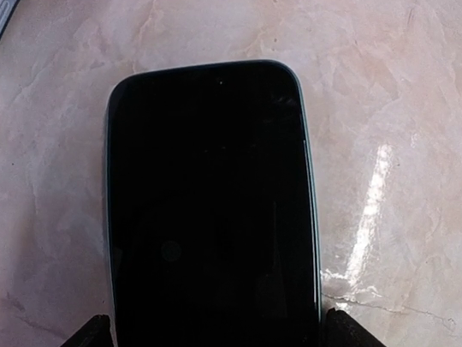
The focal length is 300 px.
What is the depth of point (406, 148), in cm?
10.3
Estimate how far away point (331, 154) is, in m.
0.106
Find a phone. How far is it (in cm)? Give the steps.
Position in the image: (212, 219)
Endpoints: (109, 232), (316, 221)
Size in pixels = sqrt((316 - 109)^2 + (232 - 221)^2) = 207 px
Actual size: about 7.2 cm
Distance from the camera = focal length * actual size / size in pixels = 300 * 7.2 / 207 = 10.4 cm
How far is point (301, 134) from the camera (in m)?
0.102
